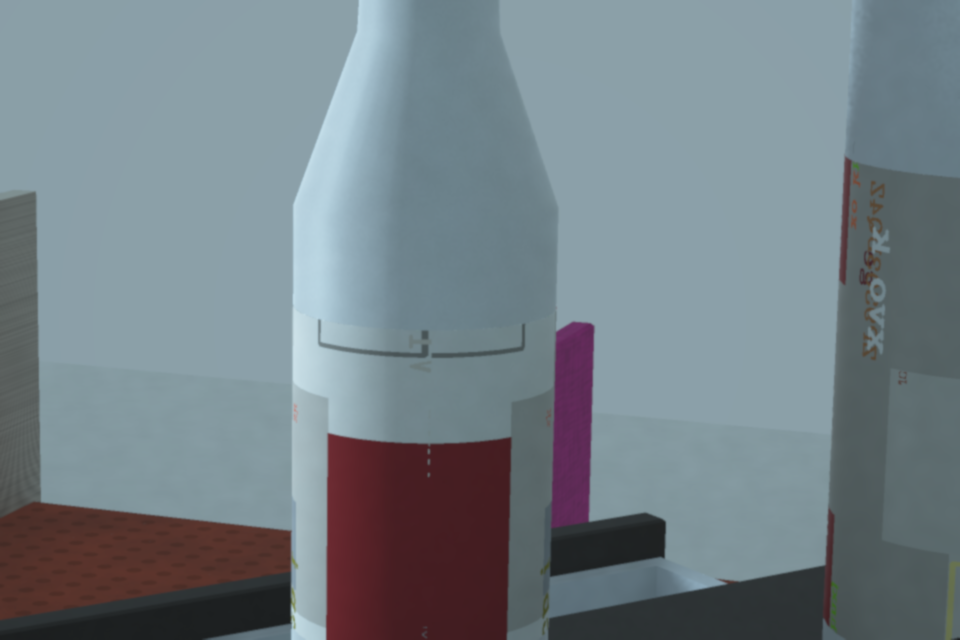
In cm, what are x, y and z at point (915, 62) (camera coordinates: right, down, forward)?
(9.4, -5.6, 52.9)

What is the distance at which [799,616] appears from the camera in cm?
71.3

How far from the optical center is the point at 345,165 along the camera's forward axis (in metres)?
0.53

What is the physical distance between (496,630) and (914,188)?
13.5cm

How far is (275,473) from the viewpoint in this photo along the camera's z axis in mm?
4965

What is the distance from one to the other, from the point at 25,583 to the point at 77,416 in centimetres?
368.5

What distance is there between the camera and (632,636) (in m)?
0.69

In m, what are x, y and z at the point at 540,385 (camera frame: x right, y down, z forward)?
(0.014, 0.015, 0.548)

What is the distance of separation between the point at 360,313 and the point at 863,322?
0.11 metres

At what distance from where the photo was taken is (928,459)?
0.54 metres

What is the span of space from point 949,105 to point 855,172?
33 millimetres

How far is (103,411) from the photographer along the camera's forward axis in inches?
215.76

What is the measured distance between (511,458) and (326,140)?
81mm

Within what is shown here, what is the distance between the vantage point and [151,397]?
221.60 inches

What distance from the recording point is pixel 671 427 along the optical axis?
543.1 cm

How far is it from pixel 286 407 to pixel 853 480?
502.6cm

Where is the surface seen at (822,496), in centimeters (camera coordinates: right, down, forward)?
(68.1, 35.1, 486.7)

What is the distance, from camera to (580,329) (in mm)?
2911
